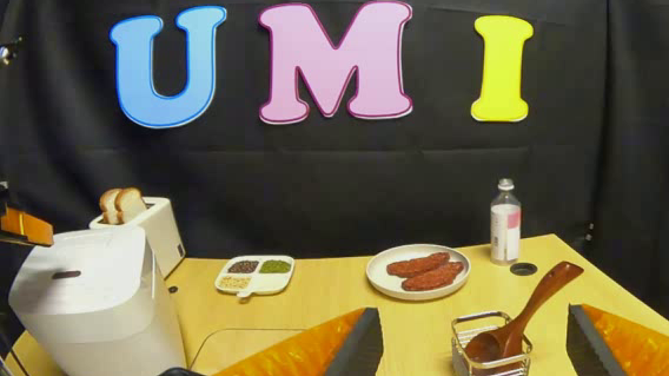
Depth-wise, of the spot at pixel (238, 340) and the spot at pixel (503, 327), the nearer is the spot at pixel (503, 327).
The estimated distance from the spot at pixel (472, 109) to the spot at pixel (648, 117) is 51 cm.
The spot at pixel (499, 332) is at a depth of 37 cm.
